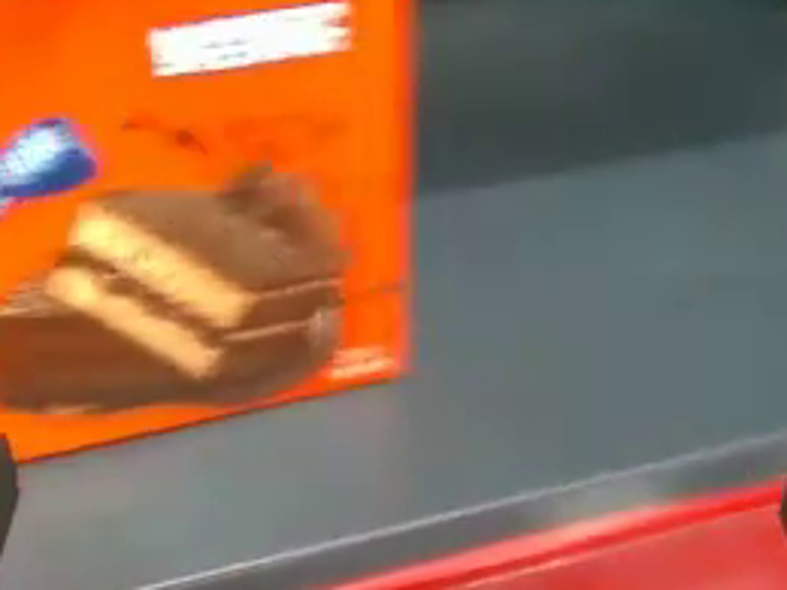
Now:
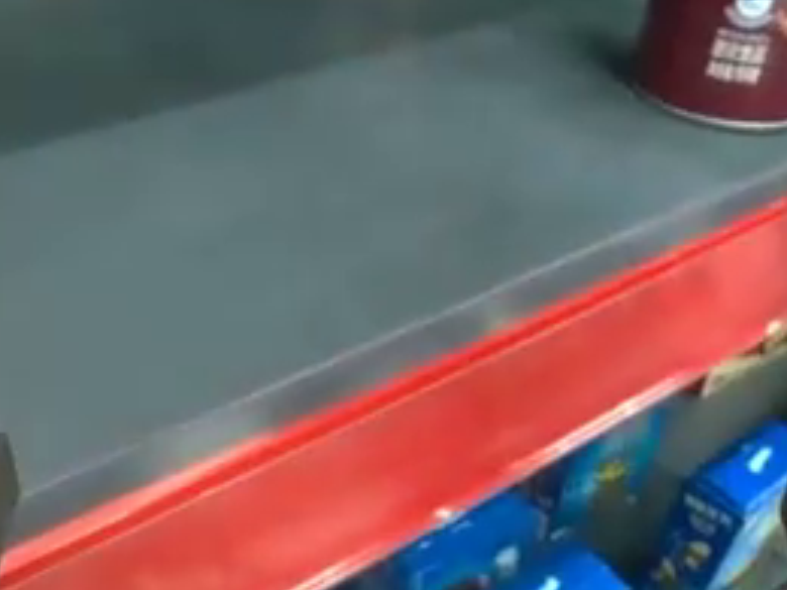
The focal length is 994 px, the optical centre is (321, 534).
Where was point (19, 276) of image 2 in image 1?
[480, 306]
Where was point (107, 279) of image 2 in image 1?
[562, 319]
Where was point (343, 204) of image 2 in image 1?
out of view
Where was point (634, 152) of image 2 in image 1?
out of view
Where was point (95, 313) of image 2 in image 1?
[546, 350]
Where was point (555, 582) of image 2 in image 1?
out of view
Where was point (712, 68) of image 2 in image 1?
out of view
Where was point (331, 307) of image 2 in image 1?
out of view
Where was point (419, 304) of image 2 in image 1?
out of view
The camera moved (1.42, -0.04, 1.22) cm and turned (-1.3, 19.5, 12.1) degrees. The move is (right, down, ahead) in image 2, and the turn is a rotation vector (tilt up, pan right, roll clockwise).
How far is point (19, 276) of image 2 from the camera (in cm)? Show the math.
Match in image 1: (480, 306)
Lens distortion: small
Without the rotation = (480, 306) rotated by (1.3, -19.5, -12.1) degrees = (86, 287)
Parallax in x = 86 - 19 = 67 px
Pixels from centre = 86 - 321 = -235 px
Depth = (focal length × move right - pixels from centre × move ahead) / parallax = (994 × 1.42 - (-235) × 1.22) / 67 = (1411.48 - (-286.7)) / 67 = 1698.18 / 67 = 25.3 cm
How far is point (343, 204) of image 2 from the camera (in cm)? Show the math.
Match in image 1: out of view, so can't triangulate
Estimated depth ≈ 27.9 cm
